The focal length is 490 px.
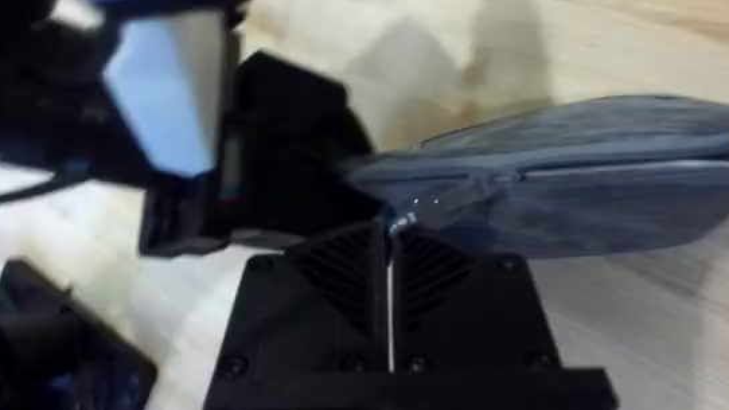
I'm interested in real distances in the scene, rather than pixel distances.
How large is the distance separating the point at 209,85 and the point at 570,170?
5.70 inches

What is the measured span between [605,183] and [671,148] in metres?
0.027

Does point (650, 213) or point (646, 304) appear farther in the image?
point (646, 304)

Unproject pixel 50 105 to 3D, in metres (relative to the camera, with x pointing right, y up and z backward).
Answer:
(-0.101, 0.032, -0.160)

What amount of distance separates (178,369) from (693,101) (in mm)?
400

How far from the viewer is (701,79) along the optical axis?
0.869ft

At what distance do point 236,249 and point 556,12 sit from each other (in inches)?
11.10

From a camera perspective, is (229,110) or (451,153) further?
(451,153)

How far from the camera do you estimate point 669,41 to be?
27.1 cm

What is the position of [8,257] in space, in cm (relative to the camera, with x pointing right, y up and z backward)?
(-34.7, -5.1, -49.4)

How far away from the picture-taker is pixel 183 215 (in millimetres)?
187

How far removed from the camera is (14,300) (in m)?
0.474

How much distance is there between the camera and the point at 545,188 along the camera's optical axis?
0.208m

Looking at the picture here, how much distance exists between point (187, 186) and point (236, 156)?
22 mm

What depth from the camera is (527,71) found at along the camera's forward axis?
30.1 centimetres

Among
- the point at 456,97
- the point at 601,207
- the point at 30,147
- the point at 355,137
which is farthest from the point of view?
the point at 456,97

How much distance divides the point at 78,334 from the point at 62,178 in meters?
0.311

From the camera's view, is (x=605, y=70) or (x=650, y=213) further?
(x=605, y=70)

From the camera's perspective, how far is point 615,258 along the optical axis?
282 mm

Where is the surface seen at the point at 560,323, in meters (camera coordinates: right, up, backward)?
(0.118, -0.071, -0.294)

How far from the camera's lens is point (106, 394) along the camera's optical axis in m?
0.425

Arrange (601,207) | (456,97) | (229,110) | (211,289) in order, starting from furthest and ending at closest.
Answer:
(211,289), (456,97), (601,207), (229,110)

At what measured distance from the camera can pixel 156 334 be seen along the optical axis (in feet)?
1.376
